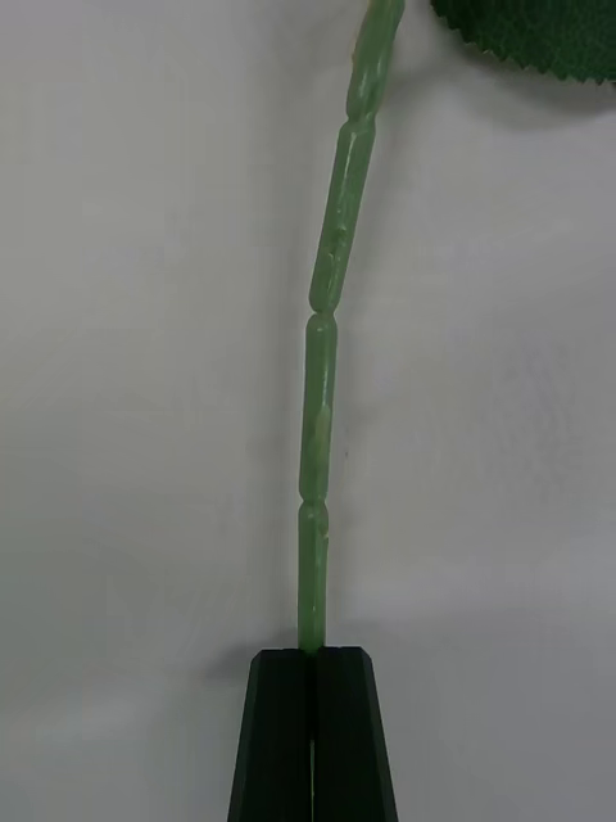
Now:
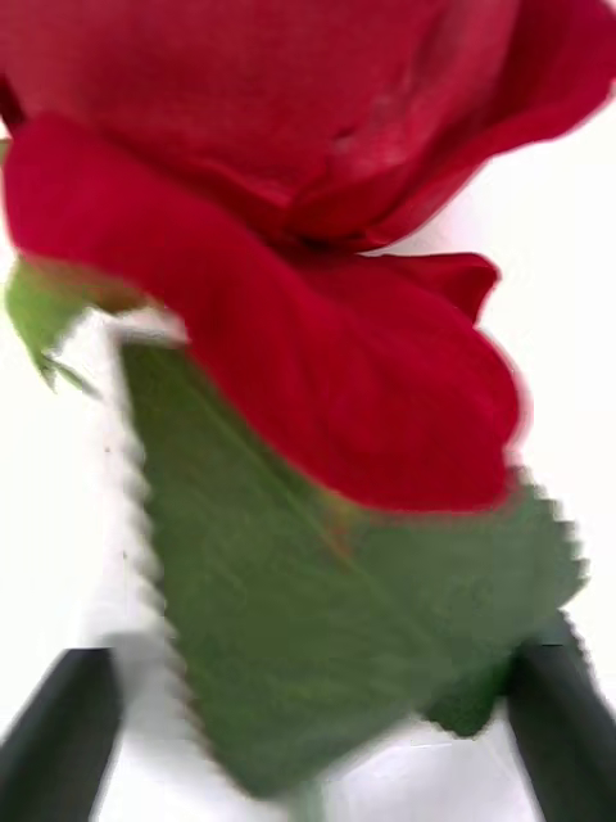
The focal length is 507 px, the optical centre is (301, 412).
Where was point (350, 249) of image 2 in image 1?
out of view
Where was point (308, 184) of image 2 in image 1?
out of view
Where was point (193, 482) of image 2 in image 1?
out of view
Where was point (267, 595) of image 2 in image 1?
out of view
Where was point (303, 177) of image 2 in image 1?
out of view
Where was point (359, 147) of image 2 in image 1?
out of view
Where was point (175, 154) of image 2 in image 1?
out of view
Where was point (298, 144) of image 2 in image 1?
out of view
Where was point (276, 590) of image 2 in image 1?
out of view
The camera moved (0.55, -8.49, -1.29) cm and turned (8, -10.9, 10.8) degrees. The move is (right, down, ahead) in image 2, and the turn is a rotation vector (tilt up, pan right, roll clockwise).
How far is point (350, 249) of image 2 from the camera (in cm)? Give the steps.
Match in image 1: out of view, so can't triangulate
Depth by eye ≈ 9.3 cm
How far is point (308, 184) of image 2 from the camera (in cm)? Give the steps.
Match in image 1: out of view, so can't triangulate
Depth by eye ≈ 8.4 cm
